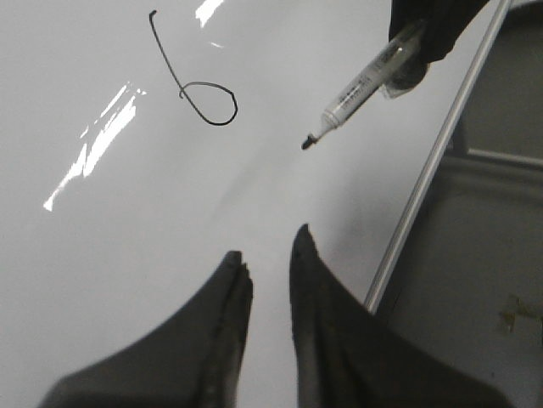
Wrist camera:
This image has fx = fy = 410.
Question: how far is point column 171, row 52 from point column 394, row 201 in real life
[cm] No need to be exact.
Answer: 28 cm

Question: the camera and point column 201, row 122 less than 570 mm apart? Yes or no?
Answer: yes

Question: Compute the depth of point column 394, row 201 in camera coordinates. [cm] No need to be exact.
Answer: 47 cm

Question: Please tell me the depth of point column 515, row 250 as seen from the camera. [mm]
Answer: 1074 mm

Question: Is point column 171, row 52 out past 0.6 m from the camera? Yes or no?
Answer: no

